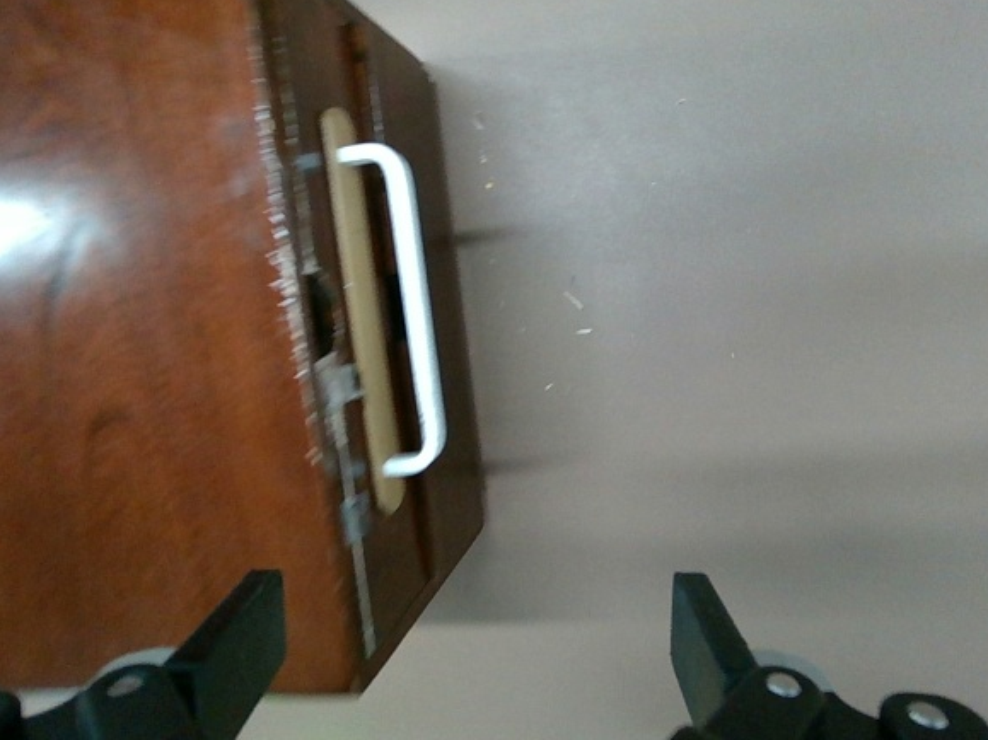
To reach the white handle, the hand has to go left.
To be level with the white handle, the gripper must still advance 16.5 centimeters.
